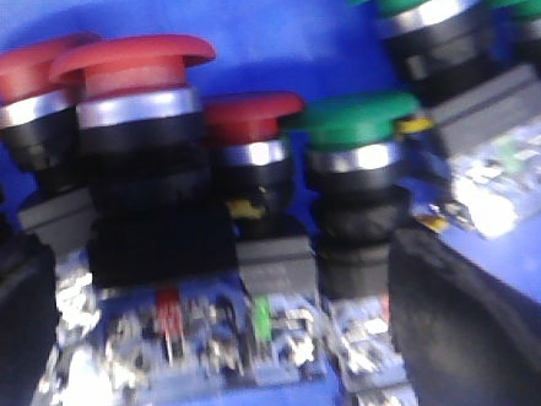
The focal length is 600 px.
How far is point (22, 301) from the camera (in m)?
0.10
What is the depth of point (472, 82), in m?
0.16
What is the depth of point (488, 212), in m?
0.16
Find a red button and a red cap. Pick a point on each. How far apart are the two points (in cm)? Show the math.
Red button: pixel (144, 63), depth ~ 12.9 cm
Red cap: pixel (17, 72), depth ~ 14.4 cm
Gap across the image ~ 3.2 cm
Depth gap = 14.4 - 12.9 = 1.5 cm
Distance = sqrt(gap across the image**2 + depth gap**2) = sqrt(3.2**2 + 1.5**2) = 3.5 cm
